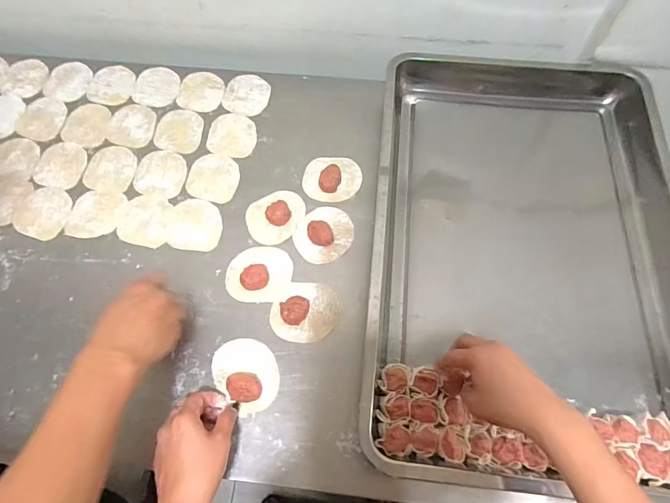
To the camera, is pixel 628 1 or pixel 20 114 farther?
pixel 20 114

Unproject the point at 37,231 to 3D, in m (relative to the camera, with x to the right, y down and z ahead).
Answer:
(-0.406, -0.028, 0.559)

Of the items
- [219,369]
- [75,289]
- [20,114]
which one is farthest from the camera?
[20,114]

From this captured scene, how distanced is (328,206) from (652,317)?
42.6 centimetres

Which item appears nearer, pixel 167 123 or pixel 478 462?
pixel 478 462

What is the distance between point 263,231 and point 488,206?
1.047ft

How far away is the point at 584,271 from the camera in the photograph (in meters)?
0.53

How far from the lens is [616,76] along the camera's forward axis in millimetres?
621

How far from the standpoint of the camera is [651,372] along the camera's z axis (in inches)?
18.85

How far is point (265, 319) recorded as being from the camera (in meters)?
0.51

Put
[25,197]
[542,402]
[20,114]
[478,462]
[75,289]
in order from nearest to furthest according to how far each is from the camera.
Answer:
[542,402] < [478,462] < [75,289] < [25,197] < [20,114]

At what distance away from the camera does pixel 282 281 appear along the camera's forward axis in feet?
1.74

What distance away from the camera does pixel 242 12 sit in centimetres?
71.0

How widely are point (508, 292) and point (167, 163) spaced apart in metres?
0.51

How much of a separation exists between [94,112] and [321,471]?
0.63 m

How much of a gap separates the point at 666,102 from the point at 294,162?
1.985 ft

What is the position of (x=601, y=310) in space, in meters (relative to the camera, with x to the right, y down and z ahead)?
(0.329, 0.072, 0.506)

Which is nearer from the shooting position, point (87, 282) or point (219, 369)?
point (219, 369)

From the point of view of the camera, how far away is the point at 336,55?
727 millimetres

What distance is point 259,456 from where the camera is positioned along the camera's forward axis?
447 millimetres

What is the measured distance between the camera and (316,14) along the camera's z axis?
27.47 inches

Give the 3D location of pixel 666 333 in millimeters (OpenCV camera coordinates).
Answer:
(390, 96, 482)

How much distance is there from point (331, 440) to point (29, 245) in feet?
1.55
